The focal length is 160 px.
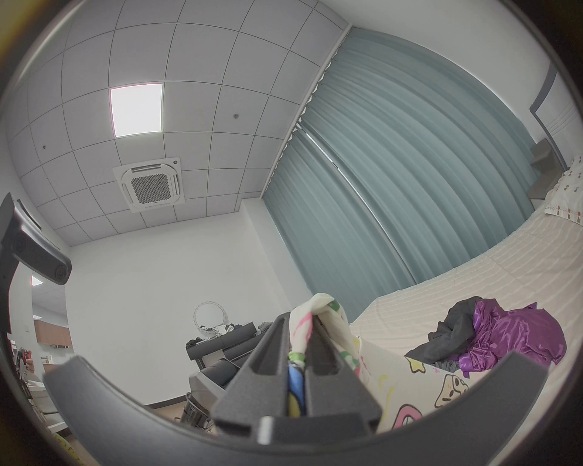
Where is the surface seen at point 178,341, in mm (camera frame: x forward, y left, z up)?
(1718, 1647, -1582)

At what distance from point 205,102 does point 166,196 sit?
60.43 inches

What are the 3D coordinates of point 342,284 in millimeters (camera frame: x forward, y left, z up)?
(2043, -709, -694)

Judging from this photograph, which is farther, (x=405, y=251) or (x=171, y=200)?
(x=171, y=200)

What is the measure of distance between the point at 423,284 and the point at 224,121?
2.649m

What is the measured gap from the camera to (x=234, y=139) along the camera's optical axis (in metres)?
1.913

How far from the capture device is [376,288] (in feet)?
5.347

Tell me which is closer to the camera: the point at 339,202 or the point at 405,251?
the point at 405,251

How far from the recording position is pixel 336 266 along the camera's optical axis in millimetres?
2076

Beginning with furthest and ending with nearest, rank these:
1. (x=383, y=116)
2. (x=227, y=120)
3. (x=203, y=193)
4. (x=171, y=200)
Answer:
(x=203, y=193)
(x=171, y=200)
(x=227, y=120)
(x=383, y=116)

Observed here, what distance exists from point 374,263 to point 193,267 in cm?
274.4

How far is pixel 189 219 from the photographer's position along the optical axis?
9.223 ft

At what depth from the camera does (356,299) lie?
1.901 metres

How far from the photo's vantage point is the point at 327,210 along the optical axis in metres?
2.003

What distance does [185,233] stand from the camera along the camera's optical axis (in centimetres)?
264.8

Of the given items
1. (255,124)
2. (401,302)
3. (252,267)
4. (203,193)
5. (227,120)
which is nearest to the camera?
(401,302)

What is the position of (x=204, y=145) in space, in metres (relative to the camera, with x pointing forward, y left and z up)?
(1.757, 1.148, 1.164)

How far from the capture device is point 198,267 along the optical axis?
8.021 feet

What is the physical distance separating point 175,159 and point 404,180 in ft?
8.698

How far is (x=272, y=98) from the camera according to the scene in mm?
1606

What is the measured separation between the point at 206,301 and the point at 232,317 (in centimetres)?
50.0

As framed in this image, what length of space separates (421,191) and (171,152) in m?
2.786

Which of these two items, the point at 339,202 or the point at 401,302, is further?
the point at 339,202
